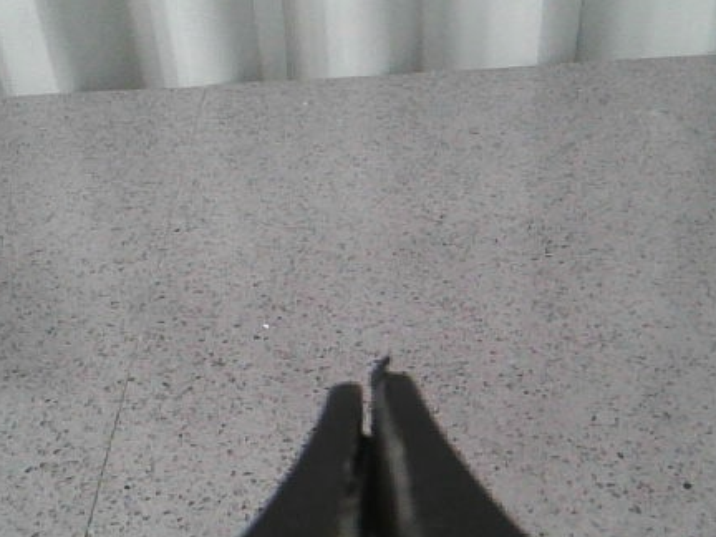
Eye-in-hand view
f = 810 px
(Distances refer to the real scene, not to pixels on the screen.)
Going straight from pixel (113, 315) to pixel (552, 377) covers 223 mm.
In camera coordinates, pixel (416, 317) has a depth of 418 mm.
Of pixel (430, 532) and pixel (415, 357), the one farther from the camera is pixel (415, 357).
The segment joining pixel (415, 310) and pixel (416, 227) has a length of 75 mm.
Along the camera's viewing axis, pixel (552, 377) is 382 mm out.
